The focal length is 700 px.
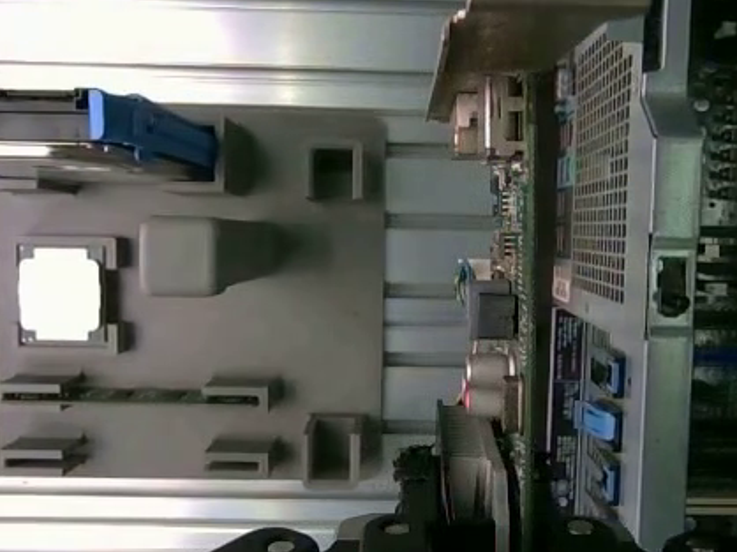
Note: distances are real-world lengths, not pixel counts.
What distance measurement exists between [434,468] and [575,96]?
0.251 m

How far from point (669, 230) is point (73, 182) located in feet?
1.025

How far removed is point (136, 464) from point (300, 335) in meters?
0.120

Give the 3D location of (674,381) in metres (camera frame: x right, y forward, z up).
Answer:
(0.103, 0.224, -0.036)

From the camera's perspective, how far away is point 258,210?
0.397 m

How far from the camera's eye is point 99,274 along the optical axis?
15.31 inches

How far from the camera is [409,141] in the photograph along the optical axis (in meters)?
0.392

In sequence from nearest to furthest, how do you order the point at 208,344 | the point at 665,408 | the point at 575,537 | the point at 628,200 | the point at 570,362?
the point at 575,537, the point at 665,408, the point at 628,200, the point at 570,362, the point at 208,344

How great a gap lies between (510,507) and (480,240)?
0.282 m

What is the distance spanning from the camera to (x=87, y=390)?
0.401m

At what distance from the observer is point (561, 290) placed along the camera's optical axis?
1.172ft

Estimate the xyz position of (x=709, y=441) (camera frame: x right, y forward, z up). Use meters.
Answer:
(0.192, 0.373, -0.094)

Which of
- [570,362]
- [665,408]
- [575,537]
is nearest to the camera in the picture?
[575,537]

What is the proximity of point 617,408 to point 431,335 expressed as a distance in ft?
0.521

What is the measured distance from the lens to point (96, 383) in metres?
0.408

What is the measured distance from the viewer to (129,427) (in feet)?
1.341

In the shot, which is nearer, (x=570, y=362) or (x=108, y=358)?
(x=570, y=362)

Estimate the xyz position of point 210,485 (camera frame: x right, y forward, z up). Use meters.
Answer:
(-0.092, 0.416, -0.123)

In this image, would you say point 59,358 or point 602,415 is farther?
point 59,358

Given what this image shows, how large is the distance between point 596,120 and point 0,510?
1.310 feet

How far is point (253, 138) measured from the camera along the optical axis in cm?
39.4

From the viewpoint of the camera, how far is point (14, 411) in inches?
16.19

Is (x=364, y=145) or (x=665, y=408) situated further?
(x=364, y=145)
